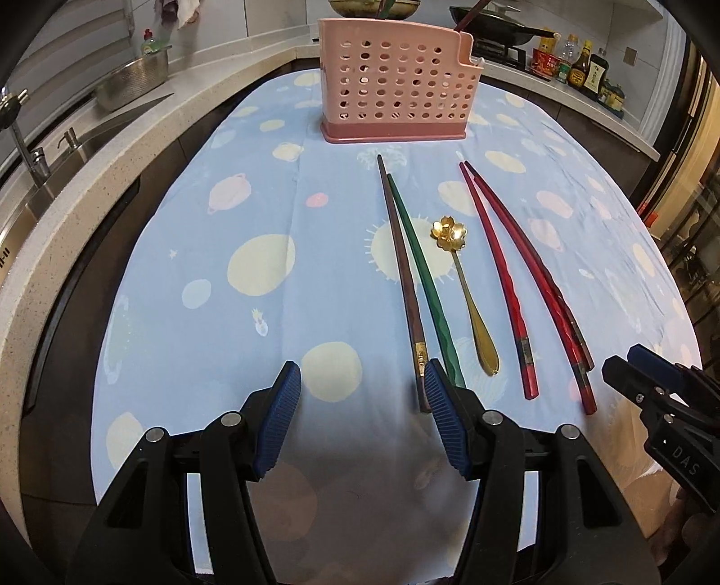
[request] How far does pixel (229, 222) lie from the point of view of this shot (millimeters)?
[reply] 205 mm
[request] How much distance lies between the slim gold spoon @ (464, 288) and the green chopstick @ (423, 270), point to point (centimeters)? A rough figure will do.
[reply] 3 cm
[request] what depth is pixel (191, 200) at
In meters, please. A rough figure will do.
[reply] 0.22 m
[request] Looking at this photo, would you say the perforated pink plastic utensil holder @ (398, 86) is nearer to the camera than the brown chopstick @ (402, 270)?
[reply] No
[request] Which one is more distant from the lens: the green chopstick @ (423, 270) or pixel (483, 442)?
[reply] The green chopstick @ (423, 270)
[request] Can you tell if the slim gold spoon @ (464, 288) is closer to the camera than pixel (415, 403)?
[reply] No
